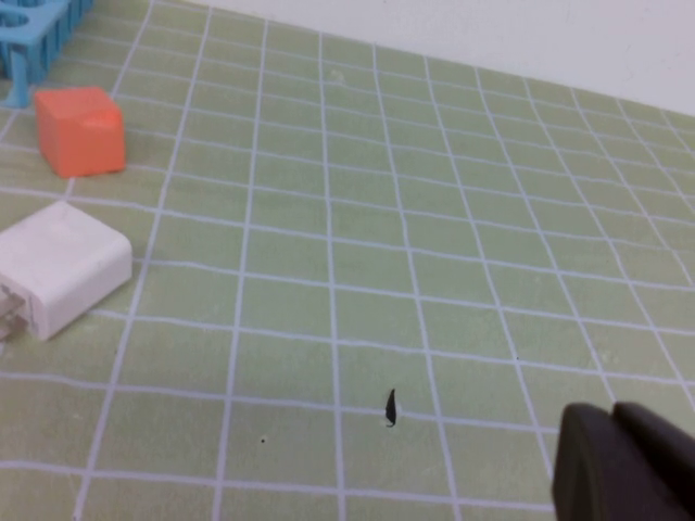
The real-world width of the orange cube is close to 5 centimeters.
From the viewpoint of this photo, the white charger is 28 centimeters away.
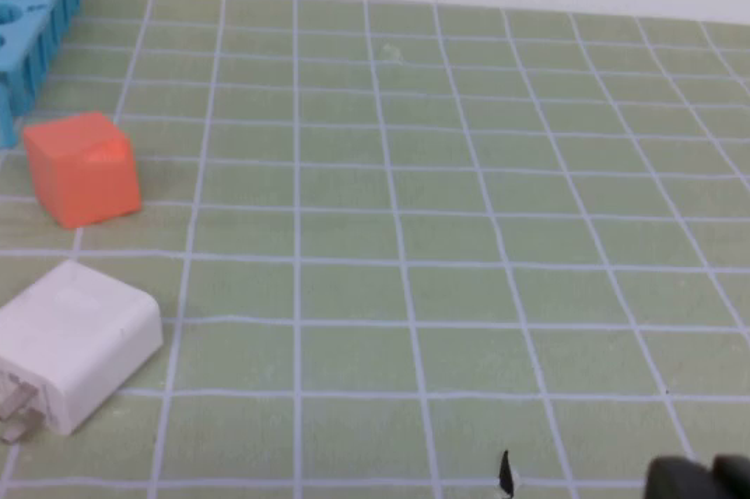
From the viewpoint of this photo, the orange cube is 37 centimeters away.
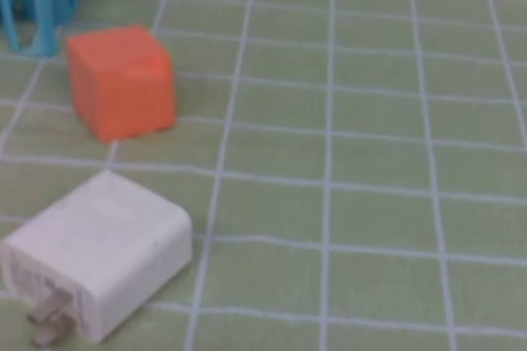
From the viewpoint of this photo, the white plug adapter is 31 centimeters away.
